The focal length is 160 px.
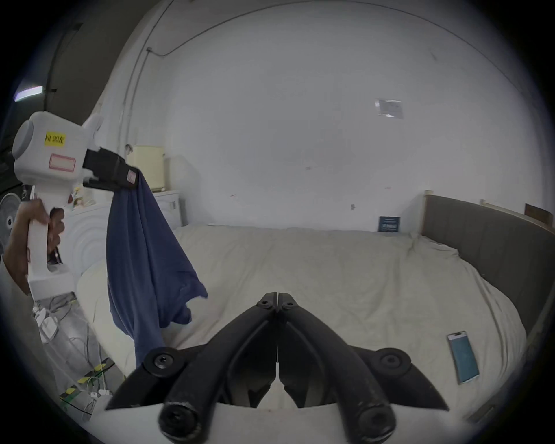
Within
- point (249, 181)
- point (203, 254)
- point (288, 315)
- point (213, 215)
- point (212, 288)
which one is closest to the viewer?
point (288, 315)

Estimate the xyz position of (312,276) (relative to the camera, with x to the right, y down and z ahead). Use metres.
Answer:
(0.131, 0.201, 0.581)

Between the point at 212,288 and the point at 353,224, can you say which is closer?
the point at 212,288

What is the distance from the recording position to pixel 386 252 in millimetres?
705

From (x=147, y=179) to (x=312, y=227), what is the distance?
1.622 meters

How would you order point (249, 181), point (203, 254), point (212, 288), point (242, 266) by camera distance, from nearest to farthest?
point (212, 288), point (242, 266), point (203, 254), point (249, 181)

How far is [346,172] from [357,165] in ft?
0.321

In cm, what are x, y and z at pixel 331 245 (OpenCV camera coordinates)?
(29.6, 12.8, 86.6)

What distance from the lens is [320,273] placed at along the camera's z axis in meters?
0.592

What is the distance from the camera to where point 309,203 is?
1222 millimetres

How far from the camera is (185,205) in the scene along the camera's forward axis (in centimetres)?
160.7

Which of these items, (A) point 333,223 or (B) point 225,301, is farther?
(A) point 333,223

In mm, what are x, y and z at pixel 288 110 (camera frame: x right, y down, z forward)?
(83, -878, 1098)

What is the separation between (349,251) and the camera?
769 mm

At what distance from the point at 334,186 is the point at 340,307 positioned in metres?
0.924

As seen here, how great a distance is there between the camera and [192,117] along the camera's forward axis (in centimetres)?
135.2

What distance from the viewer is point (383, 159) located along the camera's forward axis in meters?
0.986

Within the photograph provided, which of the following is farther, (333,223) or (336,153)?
(333,223)

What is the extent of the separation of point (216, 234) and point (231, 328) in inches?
43.54

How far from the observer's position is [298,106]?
106.9cm

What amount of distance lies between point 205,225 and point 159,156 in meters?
0.939

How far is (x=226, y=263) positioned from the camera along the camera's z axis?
2.249ft

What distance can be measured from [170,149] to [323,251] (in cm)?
190.7
